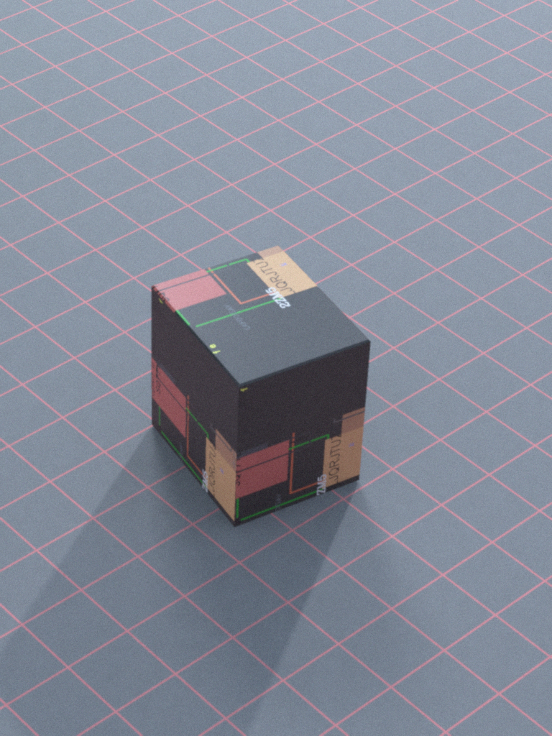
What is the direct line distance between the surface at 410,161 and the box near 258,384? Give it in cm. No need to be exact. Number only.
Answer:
28
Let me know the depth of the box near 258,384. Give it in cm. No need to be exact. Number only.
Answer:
78
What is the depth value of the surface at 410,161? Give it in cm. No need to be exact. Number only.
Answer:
102
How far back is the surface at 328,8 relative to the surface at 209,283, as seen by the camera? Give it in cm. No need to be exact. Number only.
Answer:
32
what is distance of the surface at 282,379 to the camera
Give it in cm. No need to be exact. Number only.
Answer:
78
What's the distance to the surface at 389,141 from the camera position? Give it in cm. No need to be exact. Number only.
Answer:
104
